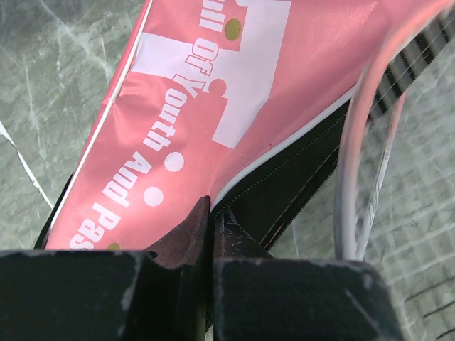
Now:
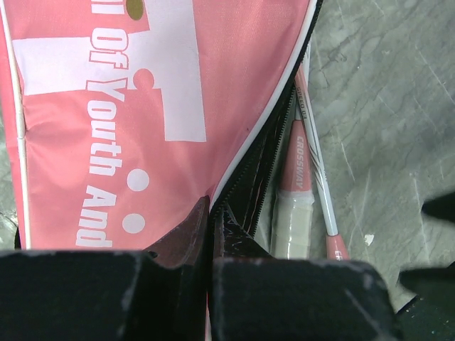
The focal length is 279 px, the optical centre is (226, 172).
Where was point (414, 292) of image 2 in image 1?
moved
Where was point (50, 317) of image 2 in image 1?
on the gripper
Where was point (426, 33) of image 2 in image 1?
out of view
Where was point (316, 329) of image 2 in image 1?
on the gripper
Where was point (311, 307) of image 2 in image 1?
on the gripper
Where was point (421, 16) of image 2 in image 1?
out of view
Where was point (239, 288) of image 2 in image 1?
on the gripper
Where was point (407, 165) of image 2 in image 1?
out of view
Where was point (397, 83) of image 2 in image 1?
out of view
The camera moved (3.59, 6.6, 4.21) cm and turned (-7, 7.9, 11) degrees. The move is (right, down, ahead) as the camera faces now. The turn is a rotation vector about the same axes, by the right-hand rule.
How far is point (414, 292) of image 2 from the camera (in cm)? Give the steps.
In image 1: it moved, so can't triangulate
Depth by eye ~ 13.0 cm
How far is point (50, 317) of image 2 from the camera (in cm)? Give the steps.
In image 1: it moves with the camera, so can't triangulate
Depth by eye ~ 3.0 cm
